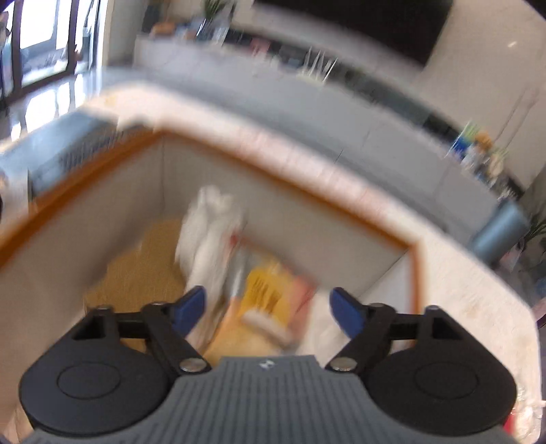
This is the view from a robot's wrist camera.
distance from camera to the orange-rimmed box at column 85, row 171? 11.0 cm
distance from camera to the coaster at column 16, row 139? Not visible
